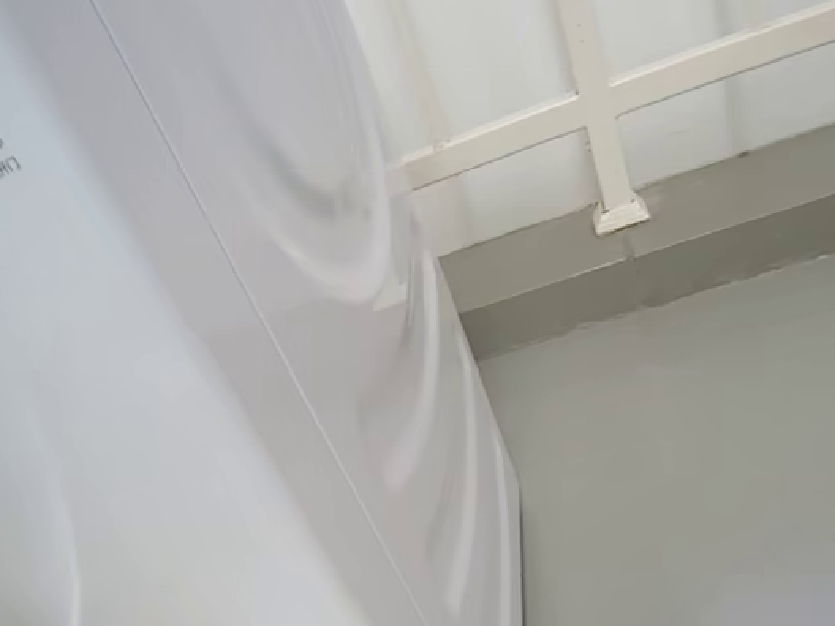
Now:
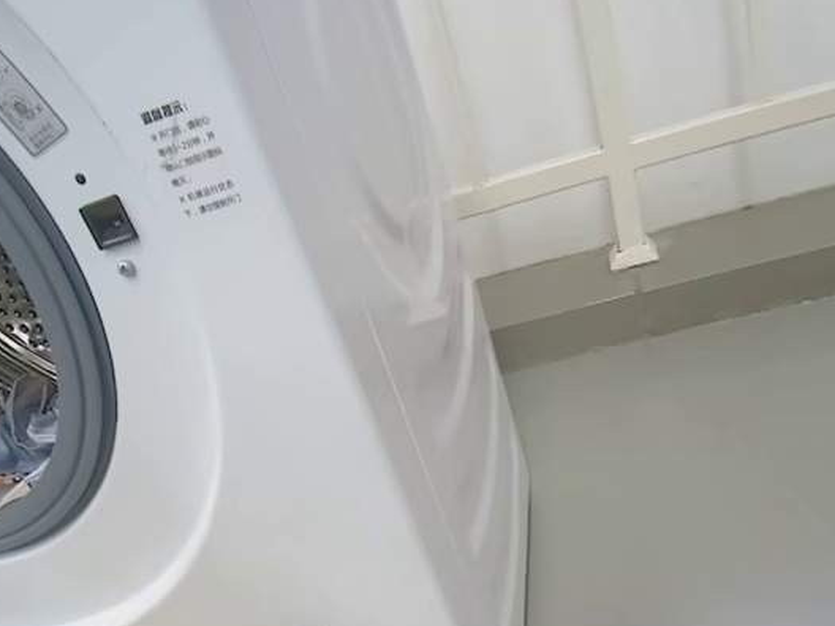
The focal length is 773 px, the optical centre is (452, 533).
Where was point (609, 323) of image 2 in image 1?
[596, 296]
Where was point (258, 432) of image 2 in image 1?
[117, 506]
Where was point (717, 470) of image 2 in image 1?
[737, 464]
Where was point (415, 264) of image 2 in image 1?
[351, 244]
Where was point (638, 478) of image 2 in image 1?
[644, 479]
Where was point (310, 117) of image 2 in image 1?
[145, 38]
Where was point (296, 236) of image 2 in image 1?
[117, 217]
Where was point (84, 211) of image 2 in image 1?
out of view
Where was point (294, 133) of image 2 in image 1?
[111, 59]
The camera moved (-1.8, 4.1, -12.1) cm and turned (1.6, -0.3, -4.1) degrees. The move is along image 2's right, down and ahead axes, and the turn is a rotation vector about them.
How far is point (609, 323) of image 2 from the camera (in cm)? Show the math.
Match in image 1: (596, 296)
Lens distortion: small
Corrected for the turn = (596, 296) rotated by (-1.6, 0.3, 4.1) degrees = (615, 330)
Disparity in y = 330 − 323 = 7 px, too small to triangulate
Estimated depth ≈ 103.6 cm
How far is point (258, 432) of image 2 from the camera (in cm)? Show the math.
Match in image 1: (117, 506)
Lens distortion: small
Corrected for the turn = (117, 506) rotated by (-1.6, 0.3, 4.1) degrees = (124, 504)
Disparity in x = 124 − 258 = -134 px
Pixels from centre = 124 − 452 = -328 px
Depth = (focal length × move right − pixels from centre × move ahead) / disparity = (773 × (-1.8) − (-328) × (-12.1)) / (-134) = (-1391.4 − 3968.8) / (-134) = -5360.2 / (-134) = 40.0 cm
